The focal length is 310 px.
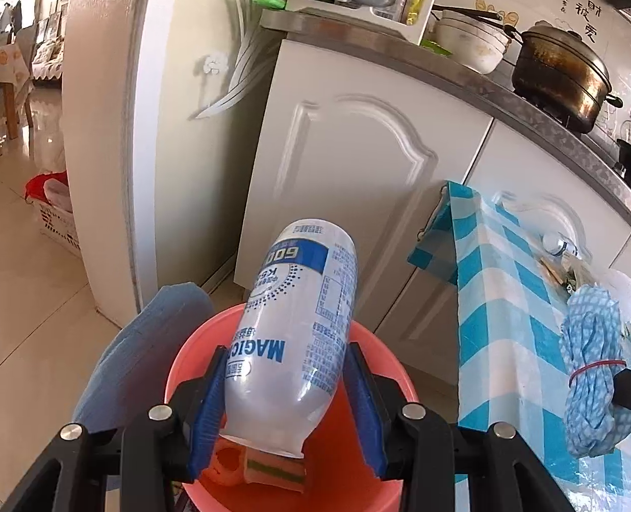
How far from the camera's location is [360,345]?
291 millimetres

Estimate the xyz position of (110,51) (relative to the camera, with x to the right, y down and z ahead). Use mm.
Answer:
(-270, -289, 291)

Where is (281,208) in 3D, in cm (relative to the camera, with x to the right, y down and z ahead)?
(-7.2, -10.4, 67.3)

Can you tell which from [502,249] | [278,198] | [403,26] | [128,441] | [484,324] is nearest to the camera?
[128,441]

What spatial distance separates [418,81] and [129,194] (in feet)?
1.642

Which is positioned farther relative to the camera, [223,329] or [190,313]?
[190,313]

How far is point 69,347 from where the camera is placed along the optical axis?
61.9 cm

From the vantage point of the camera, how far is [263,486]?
0.303 meters

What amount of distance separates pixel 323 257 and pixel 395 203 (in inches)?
19.55

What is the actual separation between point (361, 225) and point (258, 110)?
1.234ft

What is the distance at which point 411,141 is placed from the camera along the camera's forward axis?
51.2 centimetres

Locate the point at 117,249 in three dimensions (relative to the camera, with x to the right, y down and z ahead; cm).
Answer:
(-36.3, -1.6, 49.3)

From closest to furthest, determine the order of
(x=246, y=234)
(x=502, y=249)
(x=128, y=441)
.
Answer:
(x=128, y=441)
(x=502, y=249)
(x=246, y=234)

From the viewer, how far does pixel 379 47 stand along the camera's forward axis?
0.426m

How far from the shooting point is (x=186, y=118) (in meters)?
0.492

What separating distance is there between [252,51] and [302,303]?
2.036 ft

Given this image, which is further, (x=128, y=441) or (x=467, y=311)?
(x=467, y=311)

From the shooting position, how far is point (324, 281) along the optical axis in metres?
0.114

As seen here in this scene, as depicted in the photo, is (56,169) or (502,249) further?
(56,169)

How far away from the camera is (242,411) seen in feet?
0.280

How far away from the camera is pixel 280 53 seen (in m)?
0.493

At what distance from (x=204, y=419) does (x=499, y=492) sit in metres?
0.076

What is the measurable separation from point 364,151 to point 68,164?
0.579 m
